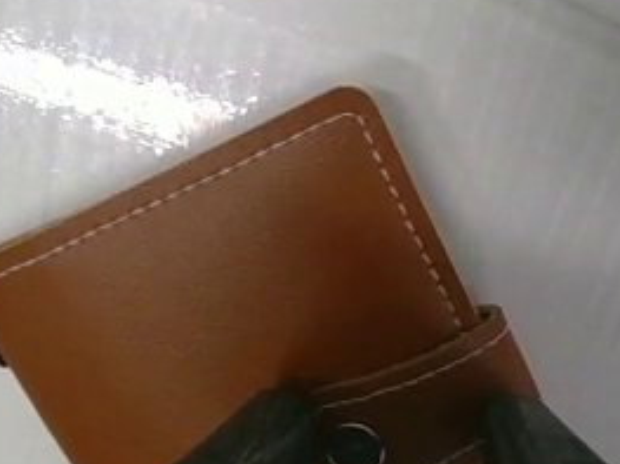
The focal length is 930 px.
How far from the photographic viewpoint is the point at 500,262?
154mm

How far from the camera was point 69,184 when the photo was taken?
16.0 cm

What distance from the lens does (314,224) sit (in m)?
0.139

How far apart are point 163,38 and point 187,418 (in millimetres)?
62

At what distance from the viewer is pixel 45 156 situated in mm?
159

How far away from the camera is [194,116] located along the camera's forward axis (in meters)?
0.153

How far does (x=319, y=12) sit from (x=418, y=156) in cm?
2.8

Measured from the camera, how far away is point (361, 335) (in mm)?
145

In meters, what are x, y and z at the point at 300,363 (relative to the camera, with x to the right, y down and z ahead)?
(-0.001, 0.022, 0.148)

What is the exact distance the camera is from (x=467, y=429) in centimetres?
14.5

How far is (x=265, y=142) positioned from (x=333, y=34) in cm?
2.3

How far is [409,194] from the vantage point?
0.454 feet

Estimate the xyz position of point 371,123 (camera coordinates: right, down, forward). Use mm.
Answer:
(9, -15, 135)

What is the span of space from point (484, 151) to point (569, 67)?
0.019m

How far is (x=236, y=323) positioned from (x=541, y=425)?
0.053 meters

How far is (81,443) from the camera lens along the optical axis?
159 millimetres

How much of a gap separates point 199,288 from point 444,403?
0.141 feet

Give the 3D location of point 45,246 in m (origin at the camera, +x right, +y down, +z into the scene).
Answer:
(-0.040, 0.003, 0.147)
